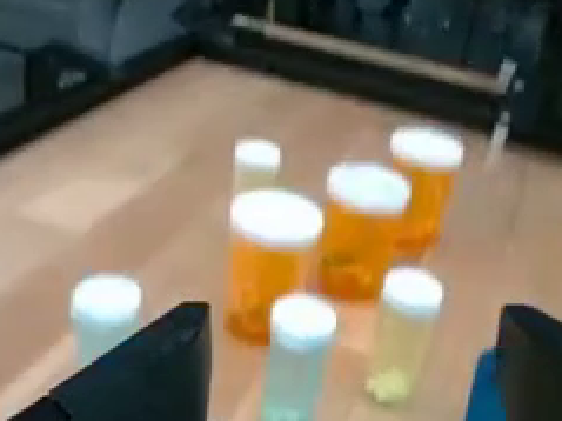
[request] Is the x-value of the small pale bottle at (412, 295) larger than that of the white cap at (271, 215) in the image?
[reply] yes
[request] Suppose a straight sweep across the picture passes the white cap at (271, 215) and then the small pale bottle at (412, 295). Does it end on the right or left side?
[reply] right
